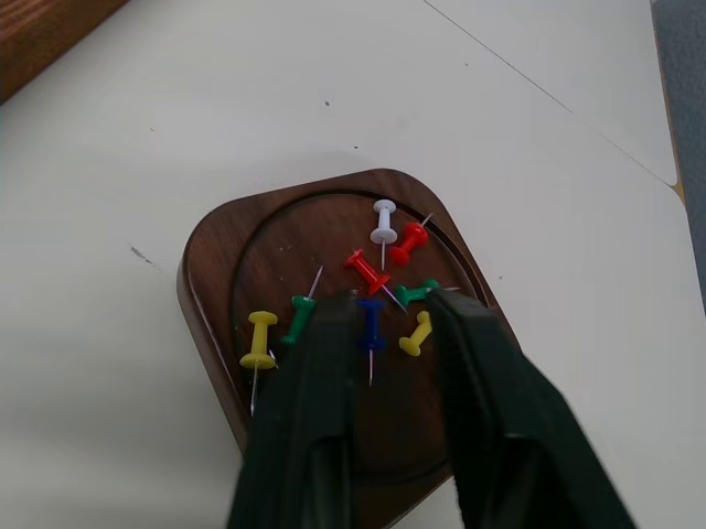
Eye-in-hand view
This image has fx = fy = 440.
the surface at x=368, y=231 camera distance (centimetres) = 14.6
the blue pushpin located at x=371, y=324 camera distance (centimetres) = 13.1
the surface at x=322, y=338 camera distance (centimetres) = 7.5
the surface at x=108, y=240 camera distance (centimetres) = 11.6
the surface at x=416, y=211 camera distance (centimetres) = 15.7
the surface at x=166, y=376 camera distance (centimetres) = 11.1
